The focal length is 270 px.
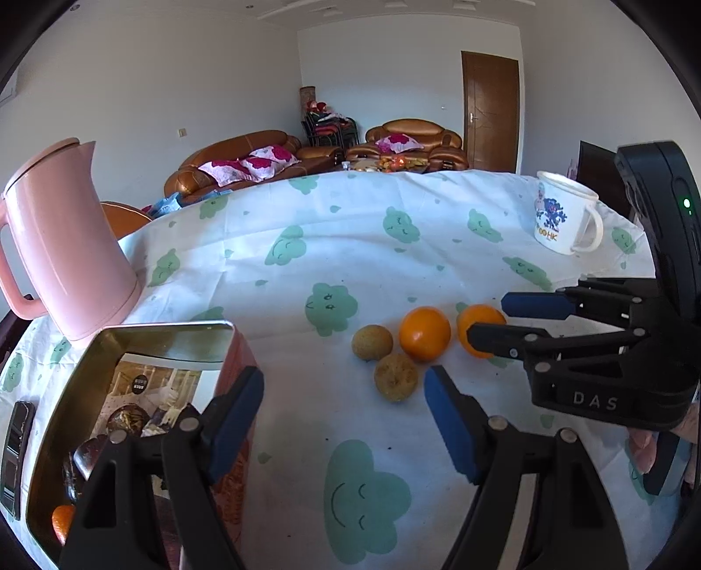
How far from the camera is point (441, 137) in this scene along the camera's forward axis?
294.8 centimetres

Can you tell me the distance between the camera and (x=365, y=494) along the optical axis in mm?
109

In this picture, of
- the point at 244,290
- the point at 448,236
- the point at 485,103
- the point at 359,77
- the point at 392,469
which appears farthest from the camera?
the point at 359,77

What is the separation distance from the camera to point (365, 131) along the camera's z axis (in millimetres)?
3635

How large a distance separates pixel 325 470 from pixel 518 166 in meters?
4.62

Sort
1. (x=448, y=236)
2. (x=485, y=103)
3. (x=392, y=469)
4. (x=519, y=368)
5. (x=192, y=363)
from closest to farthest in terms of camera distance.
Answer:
(x=392, y=469), (x=519, y=368), (x=192, y=363), (x=448, y=236), (x=485, y=103)

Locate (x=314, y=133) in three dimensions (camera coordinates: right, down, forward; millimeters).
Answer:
(-418, -2461, 3398)

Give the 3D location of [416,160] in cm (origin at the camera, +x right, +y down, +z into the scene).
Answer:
(67.4, -128.0, 216.0)

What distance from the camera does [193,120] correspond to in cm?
201.7

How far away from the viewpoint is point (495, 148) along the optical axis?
10.250ft

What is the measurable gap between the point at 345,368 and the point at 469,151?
4.35m

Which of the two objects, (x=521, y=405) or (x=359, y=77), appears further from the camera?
(x=359, y=77)

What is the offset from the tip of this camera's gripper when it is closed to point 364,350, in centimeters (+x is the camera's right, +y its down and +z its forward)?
(1.4, -0.2, 4.0)

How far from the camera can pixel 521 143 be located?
9.459ft

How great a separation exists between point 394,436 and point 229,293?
20.2 cm

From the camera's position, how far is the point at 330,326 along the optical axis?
0.21 meters

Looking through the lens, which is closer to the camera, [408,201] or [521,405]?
[521,405]

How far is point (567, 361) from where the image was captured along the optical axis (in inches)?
3.13

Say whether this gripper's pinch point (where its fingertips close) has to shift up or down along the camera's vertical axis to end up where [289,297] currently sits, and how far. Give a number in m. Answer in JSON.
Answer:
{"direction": "up", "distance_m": 0.036}

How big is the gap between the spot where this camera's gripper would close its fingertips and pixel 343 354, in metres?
0.05

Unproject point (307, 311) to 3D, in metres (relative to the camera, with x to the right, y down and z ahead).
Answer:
(-0.029, 0.010, 0.223)

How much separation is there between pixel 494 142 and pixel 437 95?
1118 mm

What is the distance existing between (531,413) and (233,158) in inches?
116.48

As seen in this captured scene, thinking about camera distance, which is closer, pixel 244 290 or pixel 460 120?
pixel 244 290

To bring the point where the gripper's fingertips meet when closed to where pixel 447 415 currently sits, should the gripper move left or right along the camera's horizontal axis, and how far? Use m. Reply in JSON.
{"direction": "right", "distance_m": 0.037}

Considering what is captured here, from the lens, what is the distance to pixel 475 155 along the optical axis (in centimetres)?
331.9

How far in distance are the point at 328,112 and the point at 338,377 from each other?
425.1cm
